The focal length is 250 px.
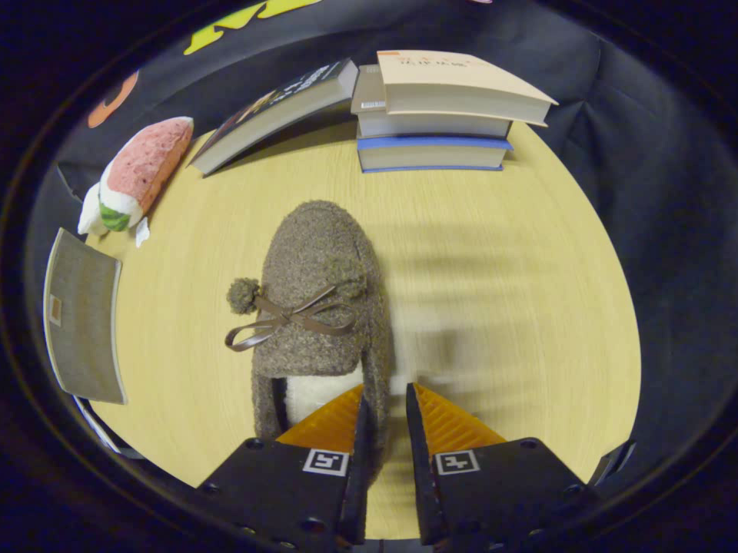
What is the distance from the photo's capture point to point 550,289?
6.95 inches

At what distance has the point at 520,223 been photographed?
208 mm

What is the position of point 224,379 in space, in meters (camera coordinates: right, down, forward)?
(-0.132, 0.102, 0.173)

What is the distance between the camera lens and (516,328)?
16.5cm

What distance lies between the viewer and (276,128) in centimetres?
23.2

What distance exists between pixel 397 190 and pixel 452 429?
0.236 metres

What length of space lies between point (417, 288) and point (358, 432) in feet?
0.431

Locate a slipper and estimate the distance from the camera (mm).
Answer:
(318, 307), 127 mm

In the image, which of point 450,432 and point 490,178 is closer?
point 450,432

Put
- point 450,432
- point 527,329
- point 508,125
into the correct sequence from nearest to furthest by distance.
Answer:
point 450,432 < point 527,329 < point 508,125

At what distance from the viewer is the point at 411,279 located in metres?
0.194

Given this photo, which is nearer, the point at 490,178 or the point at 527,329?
the point at 527,329

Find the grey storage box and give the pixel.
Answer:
(82, 315)

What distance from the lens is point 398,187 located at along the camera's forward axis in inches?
9.43

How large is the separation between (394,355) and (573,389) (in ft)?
0.526

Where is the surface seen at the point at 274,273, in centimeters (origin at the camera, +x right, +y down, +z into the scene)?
(-6.0, -0.2, 14.8)

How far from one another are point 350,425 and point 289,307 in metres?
0.076

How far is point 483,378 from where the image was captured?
0.150m

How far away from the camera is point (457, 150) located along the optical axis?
0.716 ft
